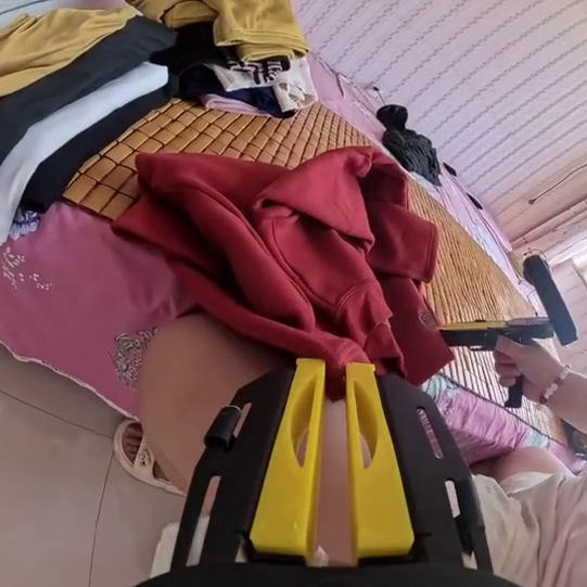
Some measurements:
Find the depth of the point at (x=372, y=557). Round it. about 5 cm
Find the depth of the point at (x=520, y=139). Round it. about 162 cm
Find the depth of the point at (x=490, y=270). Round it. about 101 cm
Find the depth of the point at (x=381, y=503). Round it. about 6 cm
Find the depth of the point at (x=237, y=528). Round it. about 5 cm
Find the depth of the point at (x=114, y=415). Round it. about 50 cm
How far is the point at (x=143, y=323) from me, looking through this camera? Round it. about 28 cm
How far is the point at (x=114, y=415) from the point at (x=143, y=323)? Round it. about 35 cm
